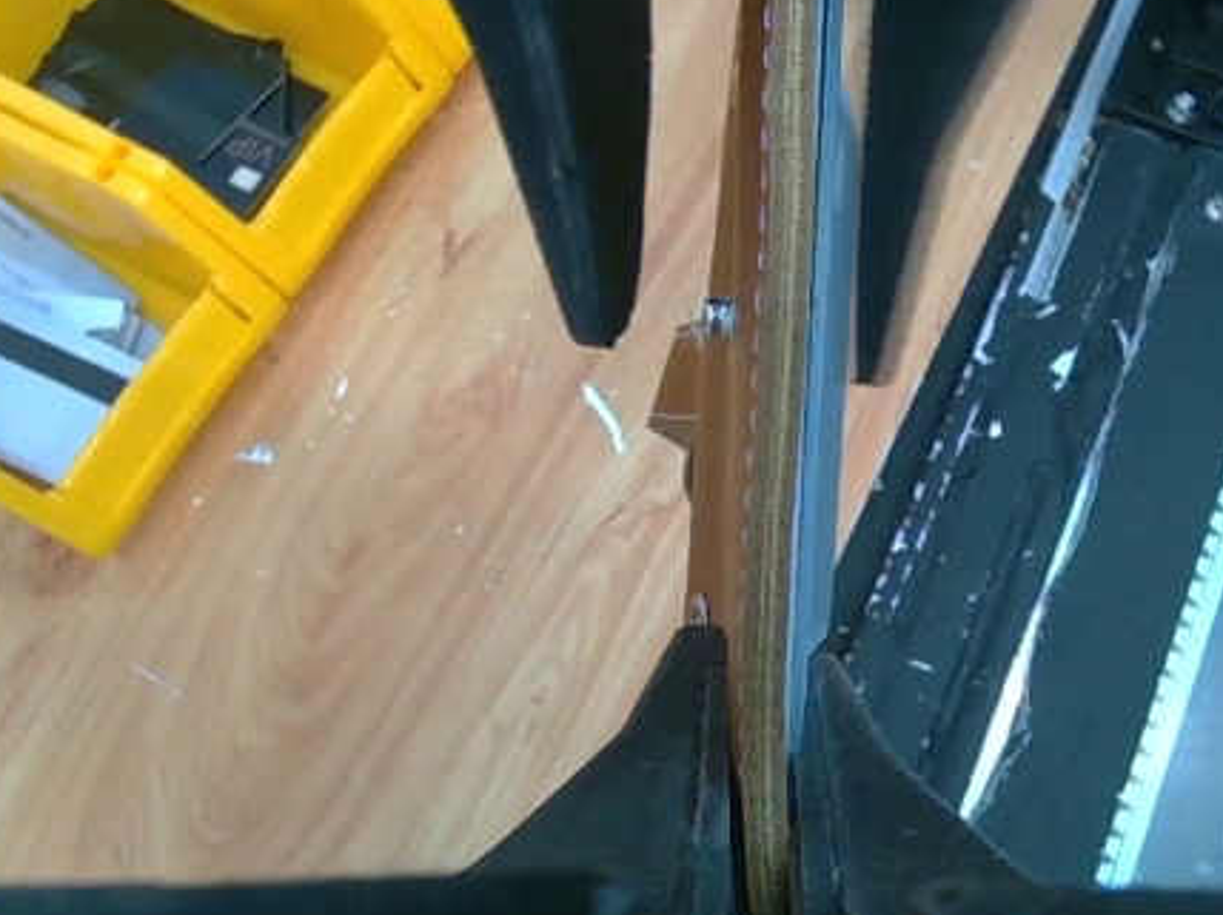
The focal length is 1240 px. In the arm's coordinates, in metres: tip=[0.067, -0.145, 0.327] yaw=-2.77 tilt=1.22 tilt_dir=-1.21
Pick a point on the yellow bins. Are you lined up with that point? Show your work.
Yellow bins: pixel (121, 503)
Where the gripper would land if lowered vertically: (774, 667)
Error right in the image ≈ -0.227 m
Error up in the image ≈ 0.115 m
Image right, in the arm's axes = (cos(yaw), sin(yaw)) = (cos(-2.77), sin(-2.77)) = (-0.932, -0.363)
Image up, in the arm's axes = (-sin(yaw), cos(yaw)) = (0.363, -0.932)
Move = error right × image right + error up × image up = -0.227 × (-0.932, -0.363) + 0.115 × (0.363, -0.932) = (0.253, -0.025) m
Target = tip + move = (0.067, -0.145) + (0.253, -0.025) = (0.320, -0.170) m
Length of the move = √(0.253² + (-0.025)²) = 0.254 m
Lined up (within 0.02 m)? 0.254 ≥ 0.02, so no
